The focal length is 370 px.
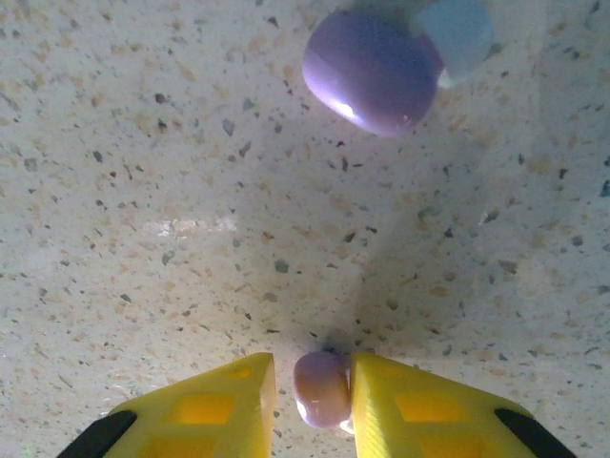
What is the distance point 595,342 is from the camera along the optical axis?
85 mm

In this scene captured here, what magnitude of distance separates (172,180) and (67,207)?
30 millimetres

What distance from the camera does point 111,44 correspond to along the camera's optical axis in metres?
0.069

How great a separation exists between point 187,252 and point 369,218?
4.4cm

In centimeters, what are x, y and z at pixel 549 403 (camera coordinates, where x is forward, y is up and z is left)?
(9.7, -4.5, -6.4)

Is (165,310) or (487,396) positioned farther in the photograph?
(165,310)

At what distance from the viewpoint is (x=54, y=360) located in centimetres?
12.0

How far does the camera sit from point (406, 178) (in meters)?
0.073

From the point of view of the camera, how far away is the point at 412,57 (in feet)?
0.175

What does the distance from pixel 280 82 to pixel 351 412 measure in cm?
7.7

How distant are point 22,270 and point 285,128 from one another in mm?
86

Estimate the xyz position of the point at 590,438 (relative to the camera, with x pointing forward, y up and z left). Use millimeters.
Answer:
(101, -56, -78)

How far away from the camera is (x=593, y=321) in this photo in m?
0.083

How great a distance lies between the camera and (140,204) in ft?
0.279

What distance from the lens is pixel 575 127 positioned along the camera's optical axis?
6.4 centimetres

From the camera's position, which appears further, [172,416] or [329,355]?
[329,355]
